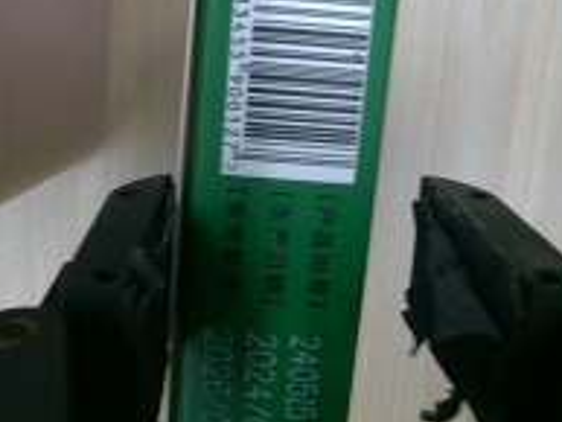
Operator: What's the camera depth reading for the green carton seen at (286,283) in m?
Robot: The green carton seen at (286,283) lies at roughly 0.097 meters from the camera.
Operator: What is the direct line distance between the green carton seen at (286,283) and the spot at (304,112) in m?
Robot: The green carton seen at (286,283) and the spot at (304,112) are 0.026 meters apart.
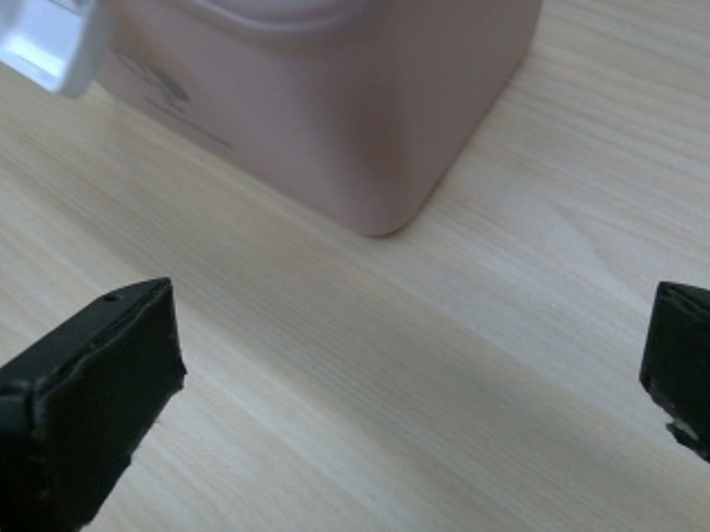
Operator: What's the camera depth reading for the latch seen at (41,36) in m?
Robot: The latch seen at (41,36) lies at roughly 0.151 meters from the camera.
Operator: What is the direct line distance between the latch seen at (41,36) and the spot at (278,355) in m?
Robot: The latch seen at (41,36) and the spot at (278,355) are 0.141 meters apart.
